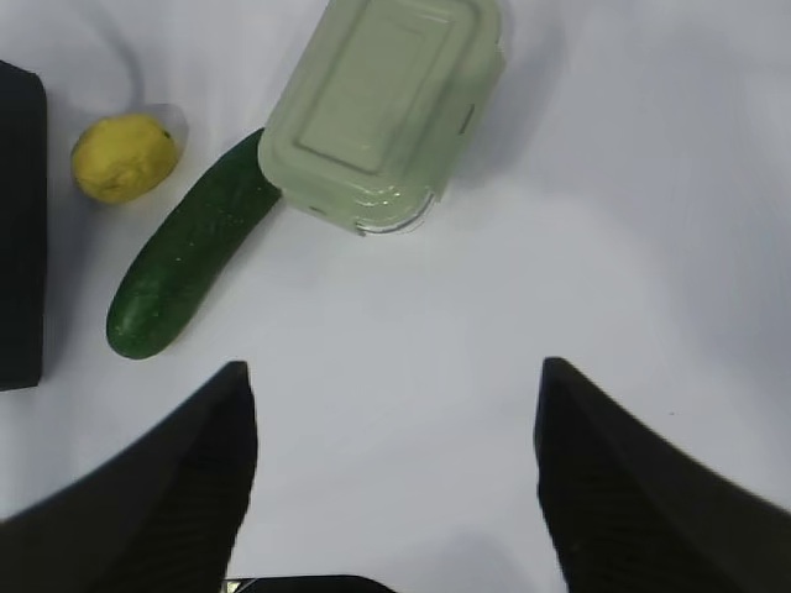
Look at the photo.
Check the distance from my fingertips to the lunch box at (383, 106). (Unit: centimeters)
22.1
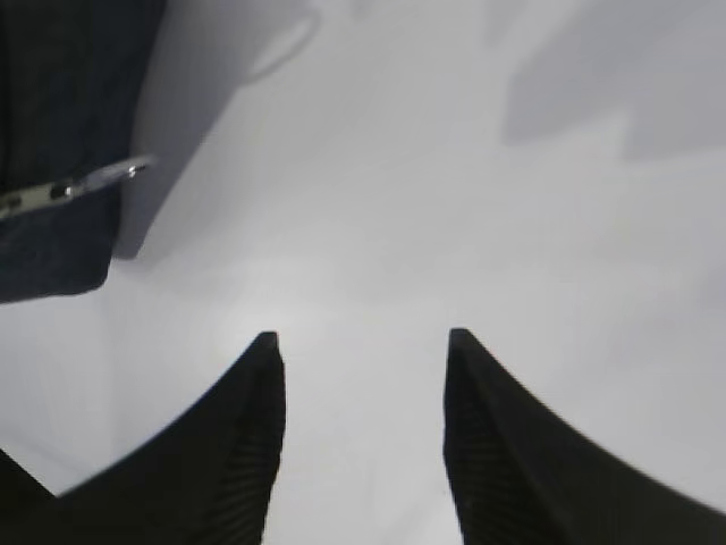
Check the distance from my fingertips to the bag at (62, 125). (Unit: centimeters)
12.2
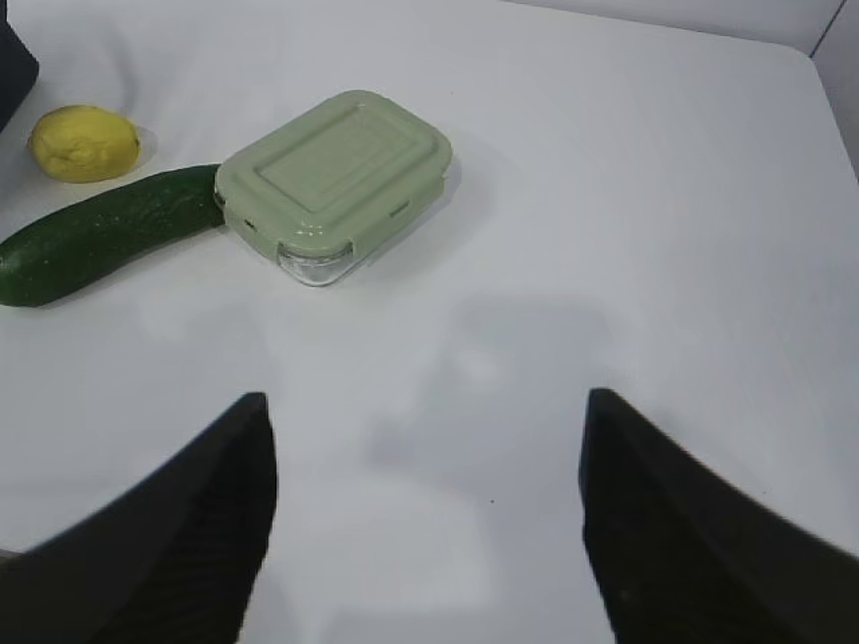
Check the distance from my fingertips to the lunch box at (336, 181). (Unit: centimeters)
29.9
